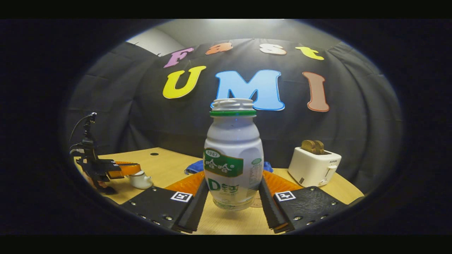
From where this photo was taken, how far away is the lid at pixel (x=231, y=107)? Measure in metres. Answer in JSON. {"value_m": 0.081}
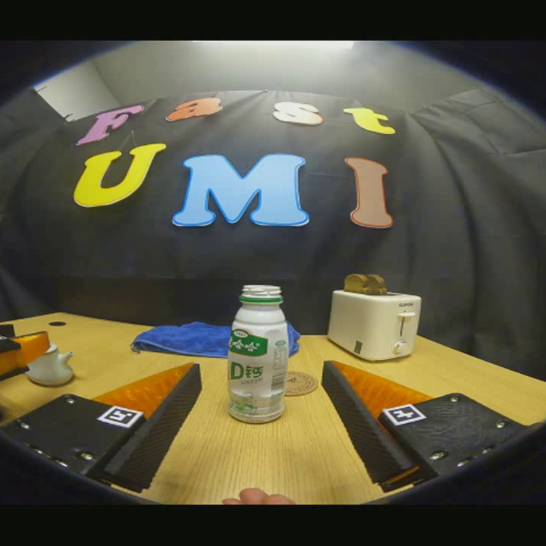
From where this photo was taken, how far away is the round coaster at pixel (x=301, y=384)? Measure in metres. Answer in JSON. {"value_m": 0.334}
